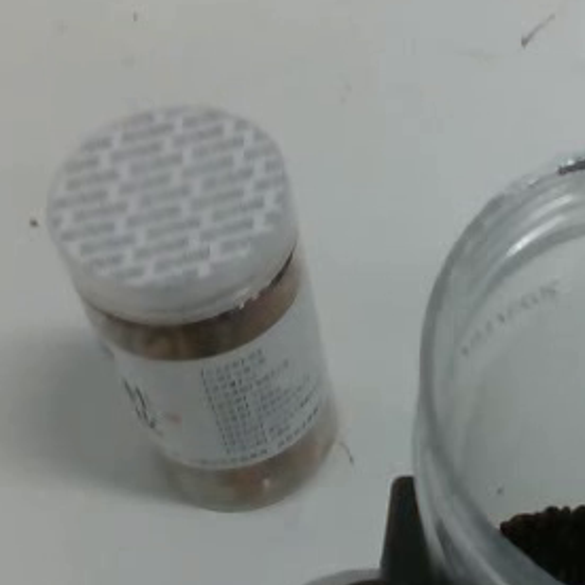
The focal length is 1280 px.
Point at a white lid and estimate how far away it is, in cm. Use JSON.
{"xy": [172, 223], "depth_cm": 33.2}
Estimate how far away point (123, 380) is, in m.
0.369
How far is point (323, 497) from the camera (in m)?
0.419
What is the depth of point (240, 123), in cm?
34.9
